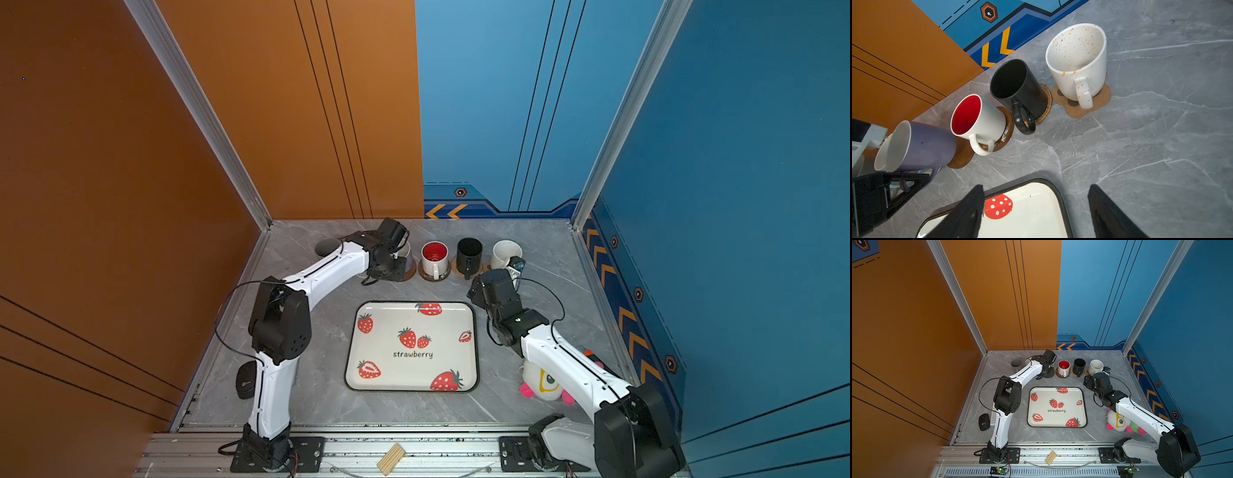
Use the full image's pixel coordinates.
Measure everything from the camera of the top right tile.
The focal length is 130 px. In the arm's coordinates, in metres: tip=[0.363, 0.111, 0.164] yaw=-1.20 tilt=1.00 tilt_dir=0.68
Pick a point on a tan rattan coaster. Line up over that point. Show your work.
Tan rattan coaster: at (1049, 98)
Going straight down, the gripper lands at: (1077, 188)
Error right in the picture ≈ -0.038 m
Error up in the picture ≈ 0.169 m
Picture right, in the arm's axes = (cos(yaw), sin(yaw)) = (cos(-1.20), sin(-1.20)) = (0.362, -0.932)
Picture up, in the arm's axes = (-sin(yaw), cos(yaw)) = (0.932, 0.362)
Move = error right × picture right + error up × picture up = -0.038 × (0.362, -0.932) + 0.169 × (0.932, 0.362) = (0.144, 0.097) m
Target = tip + move = (0.363, 0.111) + (0.144, 0.097) = (0.507, 0.208) m
Distance to move = √(0.144² + 0.097²) = 0.174 m
Already lined up (within 0.02 m)? 0.174 ≥ 0.02, so no
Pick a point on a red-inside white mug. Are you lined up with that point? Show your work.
Red-inside white mug: at (984, 121)
Going straight down, the gripper lands at: (1077, 188)
Error right in the picture ≈ -0.145 m
Error up in the picture ≈ 0.107 m
Picture right, in the arm's axes = (cos(yaw), sin(yaw)) = (cos(-1.20), sin(-1.20)) = (0.362, -0.932)
Picture up, in the arm's axes = (-sin(yaw), cos(yaw)) = (0.932, 0.362)
Move = error right × picture right + error up × picture up = -0.145 × (0.362, -0.932) + 0.107 × (0.932, 0.362) = (0.047, 0.174) m
Target = tip + move = (0.363, 0.111) + (0.047, 0.174) = (0.410, 0.285) m
Distance to move = √(0.047² + 0.174²) = 0.180 m
Lined up (within 0.02 m)? 0.180 ≥ 0.02, so no
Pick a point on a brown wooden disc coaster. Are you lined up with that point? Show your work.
Brown wooden disc coaster: at (962, 157)
Going straight down, the gripper lands at: (1077, 188)
Error right in the picture ≈ -0.277 m
Error up in the picture ≈ 0.067 m
Picture right, in the arm's axes = (cos(yaw), sin(yaw)) = (cos(-1.20), sin(-1.20)) = (0.362, -0.932)
Picture up, in the arm's axes = (-sin(yaw), cos(yaw)) = (0.932, 0.362)
Move = error right × picture right + error up × picture up = -0.277 × (0.362, -0.932) + 0.067 × (0.932, 0.362) = (-0.038, 0.282) m
Target = tip + move = (0.363, 0.111) + (-0.038, 0.282) = (0.325, 0.393) m
Distance to move = √((-0.038)² + 0.282²) = 0.285 m
Lined up (within 0.02 m)? 0.285 ≥ 0.02, so no
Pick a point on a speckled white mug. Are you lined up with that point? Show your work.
Speckled white mug: at (1079, 61)
Going straight down, the gripper lands at: (1077, 188)
Error right in the picture ≈ 0.038 m
Error up in the picture ≈ 0.217 m
Picture right, in the arm's axes = (cos(yaw), sin(yaw)) = (cos(-1.20), sin(-1.20)) = (0.362, -0.932)
Picture up, in the arm's axes = (-sin(yaw), cos(yaw)) = (0.932, 0.362)
Move = error right × picture right + error up × picture up = 0.038 × (0.362, -0.932) + 0.217 × (0.932, 0.362) = (0.216, 0.043) m
Target = tip + move = (0.363, 0.111) + (0.216, 0.043) = (0.579, 0.154) m
Distance to move = √(0.216² + 0.043²) = 0.220 m
Lined up (within 0.02 m)? 0.220 ≥ 0.02, so no
